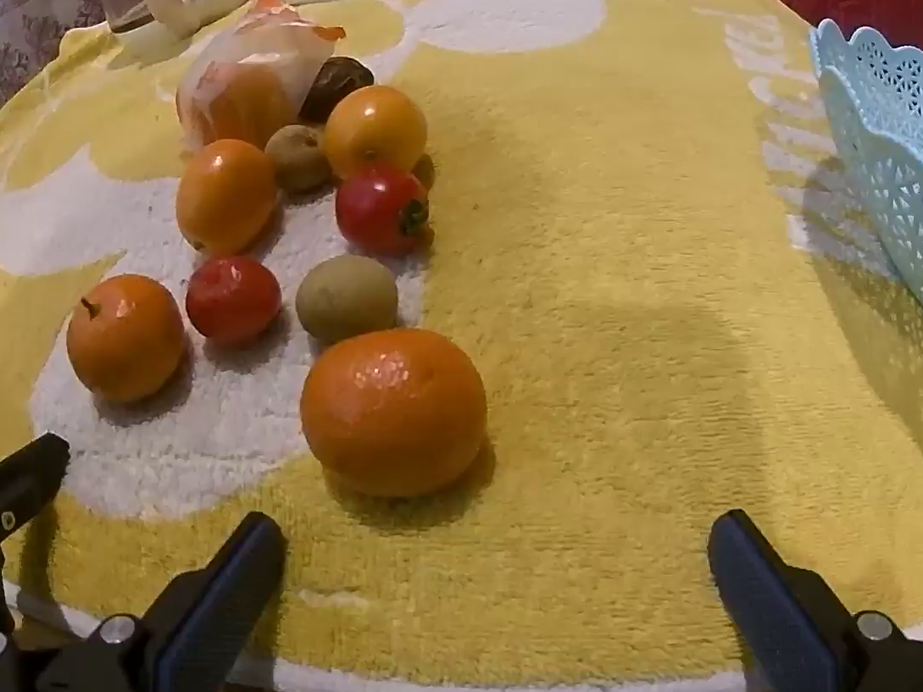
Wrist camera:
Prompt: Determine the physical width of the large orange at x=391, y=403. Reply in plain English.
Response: Side to side, the width of the large orange at x=391, y=403 is about 39 mm.

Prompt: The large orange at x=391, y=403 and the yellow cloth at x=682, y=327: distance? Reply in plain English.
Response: A string stretched from the large orange at x=391, y=403 to the yellow cloth at x=682, y=327 would measure 87 mm.

